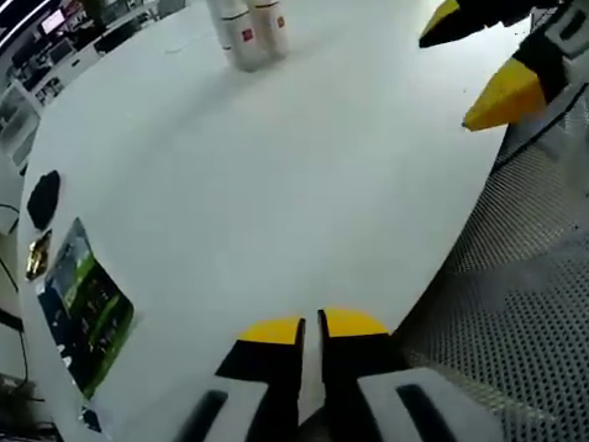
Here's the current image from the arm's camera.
Pixel 471,352 — depth? Tell me briefly. Answer: Maybe 0.118 meters.
What depth would a depth sensor at the camera report for pixel 421,236? Answer in a sentence. Answer: I'd estimate 0.163 meters.
Between pixel 424,191 and pixel 209,199, which is further from where the shot was taken? Answer in a sentence. Answer: It would be pixel 209,199.
What's the distance from my viewpoint to pixel 251,120? Answer in a sentence. Answer: It's roughly 0.249 meters from the lens.
What distance separates pixel 319,109 from the camera? Tell me briefly. Answer: Approximately 0.241 meters.
Let me check the distance from pixel 305,374 to pixel 424,191. Tell me briefly. Answer: Looks like 0.152 meters.
From this vantage point, how far off is pixel 305,374? Answer in a sentence. Answer: I'd estimate 0.136 meters.
